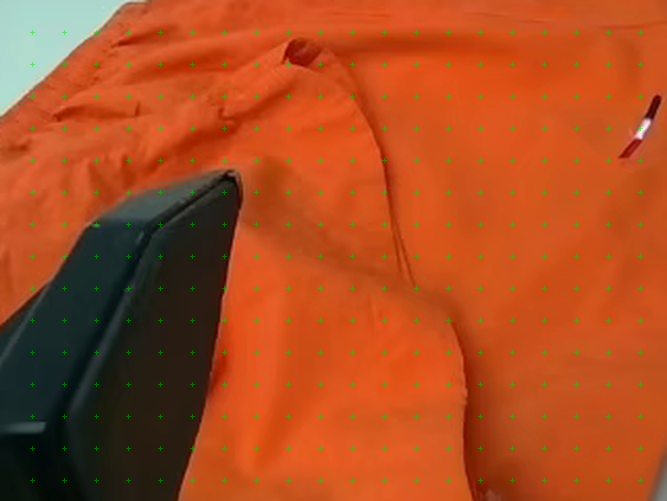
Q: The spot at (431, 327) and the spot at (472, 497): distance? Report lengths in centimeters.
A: About 5.2 cm.
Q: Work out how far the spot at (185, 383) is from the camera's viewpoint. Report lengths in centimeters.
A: It's 8.7 cm away.
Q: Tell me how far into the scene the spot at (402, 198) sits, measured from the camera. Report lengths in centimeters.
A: I'd say 29.4 cm.
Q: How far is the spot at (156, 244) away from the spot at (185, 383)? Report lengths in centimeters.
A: Estimated: 1.6 cm.
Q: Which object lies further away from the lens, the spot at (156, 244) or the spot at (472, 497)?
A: The farther one is the spot at (472, 497).
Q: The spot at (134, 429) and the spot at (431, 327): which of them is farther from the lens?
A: I'd go with the spot at (431, 327).
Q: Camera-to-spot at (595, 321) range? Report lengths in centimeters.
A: I'd estimate 23.6 cm.
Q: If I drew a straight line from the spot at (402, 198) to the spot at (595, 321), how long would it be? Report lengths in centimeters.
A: Close to 8.7 cm.
